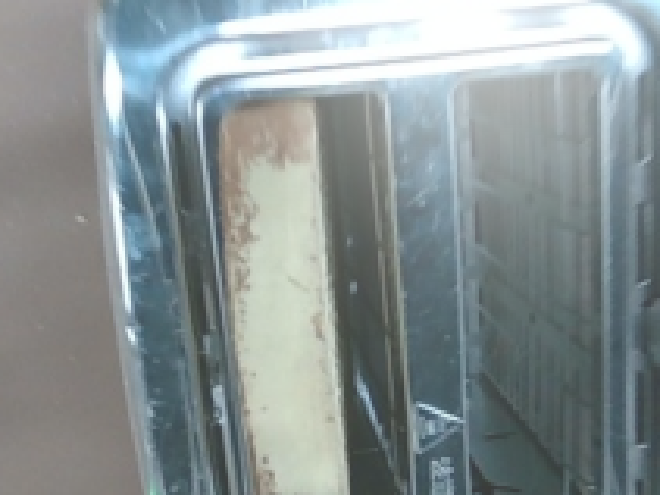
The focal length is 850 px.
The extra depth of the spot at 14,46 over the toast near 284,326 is 14.6 centimeters.
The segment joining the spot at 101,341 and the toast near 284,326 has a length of 20.3 centimeters.
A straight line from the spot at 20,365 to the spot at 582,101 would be 28.0 centimeters long.
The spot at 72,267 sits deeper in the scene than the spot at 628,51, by 17.6 centimeters.
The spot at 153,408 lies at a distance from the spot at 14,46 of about 21.2 centimeters.
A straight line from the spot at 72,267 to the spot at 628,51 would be 26.1 centimeters long.
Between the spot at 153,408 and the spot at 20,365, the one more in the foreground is the spot at 153,408.
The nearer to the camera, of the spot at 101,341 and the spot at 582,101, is the spot at 582,101.
